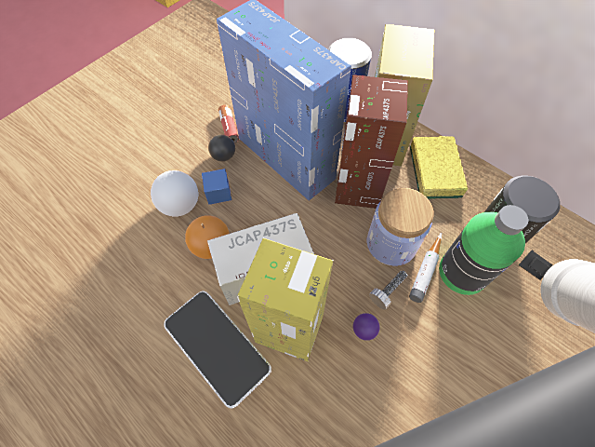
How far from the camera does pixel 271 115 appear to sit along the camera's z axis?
1.809 ft

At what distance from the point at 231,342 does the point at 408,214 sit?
0.900ft

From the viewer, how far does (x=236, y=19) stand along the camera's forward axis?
499 millimetres

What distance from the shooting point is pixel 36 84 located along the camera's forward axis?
73.42 inches

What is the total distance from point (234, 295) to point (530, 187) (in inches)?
15.30

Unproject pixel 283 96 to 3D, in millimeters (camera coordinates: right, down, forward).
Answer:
(-17, -152, 495)

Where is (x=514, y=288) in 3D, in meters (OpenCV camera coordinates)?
(0.298, 0.089, 0.566)

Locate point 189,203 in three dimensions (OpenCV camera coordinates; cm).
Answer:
(-15.4, -2.8, 58.6)

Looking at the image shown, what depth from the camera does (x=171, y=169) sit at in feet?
2.178

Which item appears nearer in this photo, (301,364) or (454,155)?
(301,364)

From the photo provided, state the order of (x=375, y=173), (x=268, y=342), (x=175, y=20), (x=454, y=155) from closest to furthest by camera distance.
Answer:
(x=268, y=342), (x=375, y=173), (x=454, y=155), (x=175, y=20)

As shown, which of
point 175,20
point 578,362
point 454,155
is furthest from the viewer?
point 175,20

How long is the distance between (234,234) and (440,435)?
37.2 cm

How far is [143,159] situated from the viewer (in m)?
0.673

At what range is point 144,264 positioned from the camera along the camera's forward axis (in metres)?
0.584

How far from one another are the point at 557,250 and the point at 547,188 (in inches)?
5.66

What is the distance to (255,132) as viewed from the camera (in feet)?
2.054

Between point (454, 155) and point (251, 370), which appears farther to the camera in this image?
point (454, 155)

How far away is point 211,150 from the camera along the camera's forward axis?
0.642m

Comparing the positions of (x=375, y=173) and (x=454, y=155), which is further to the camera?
(x=454, y=155)

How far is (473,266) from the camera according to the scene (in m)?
0.494

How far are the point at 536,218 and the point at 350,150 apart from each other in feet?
0.758

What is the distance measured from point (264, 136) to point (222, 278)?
23.0cm
